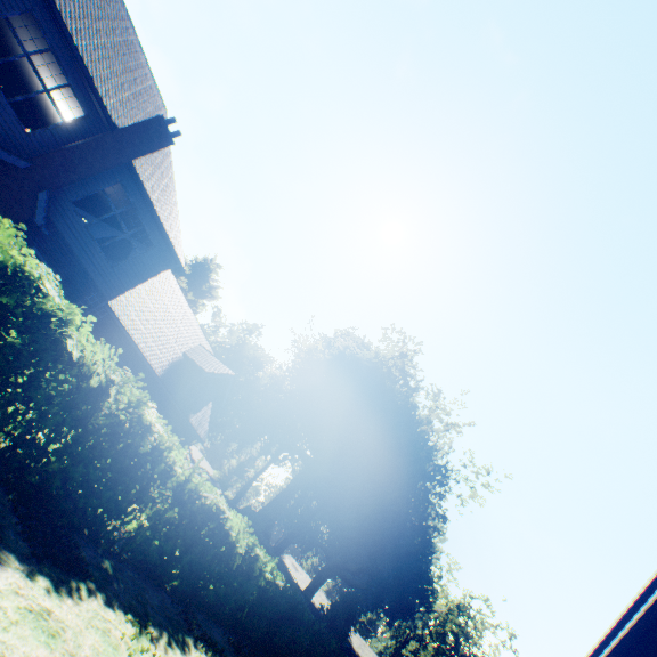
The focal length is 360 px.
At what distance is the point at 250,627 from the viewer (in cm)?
1335

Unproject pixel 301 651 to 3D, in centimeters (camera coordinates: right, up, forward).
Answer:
(-111, -1337, 1500)

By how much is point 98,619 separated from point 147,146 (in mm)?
14178

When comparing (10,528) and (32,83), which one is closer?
(10,528)

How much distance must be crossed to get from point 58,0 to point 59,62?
63.0 inches

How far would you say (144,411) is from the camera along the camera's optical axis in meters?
6.98

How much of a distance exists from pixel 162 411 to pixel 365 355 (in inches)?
1088

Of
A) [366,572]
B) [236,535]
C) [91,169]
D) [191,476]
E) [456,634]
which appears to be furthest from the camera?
[456,634]

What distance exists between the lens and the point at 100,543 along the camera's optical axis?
23.6ft

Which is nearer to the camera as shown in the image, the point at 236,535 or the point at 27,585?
the point at 27,585

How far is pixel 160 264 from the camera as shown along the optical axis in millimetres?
15987

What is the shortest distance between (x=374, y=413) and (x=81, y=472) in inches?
1562

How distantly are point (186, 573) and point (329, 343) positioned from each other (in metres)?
45.3

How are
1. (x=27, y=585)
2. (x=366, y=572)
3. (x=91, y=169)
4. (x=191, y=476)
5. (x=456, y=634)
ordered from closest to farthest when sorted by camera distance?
(x=27, y=585) → (x=191, y=476) → (x=91, y=169) → (x=366, y=572) → (x=456, y=634)

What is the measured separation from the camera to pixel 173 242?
15949 mm

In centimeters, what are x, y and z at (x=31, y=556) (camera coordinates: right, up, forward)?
(-409, -313, 488)

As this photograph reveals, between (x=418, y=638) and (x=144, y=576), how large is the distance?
72727 mm

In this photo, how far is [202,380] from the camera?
22.8m

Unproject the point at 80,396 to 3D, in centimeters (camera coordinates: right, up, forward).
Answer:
(-415, -114, 598)

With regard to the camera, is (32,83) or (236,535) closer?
(236,535)

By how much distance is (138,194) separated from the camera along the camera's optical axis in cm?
1435

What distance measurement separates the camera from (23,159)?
11.0m

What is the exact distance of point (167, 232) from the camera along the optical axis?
15.4 metres
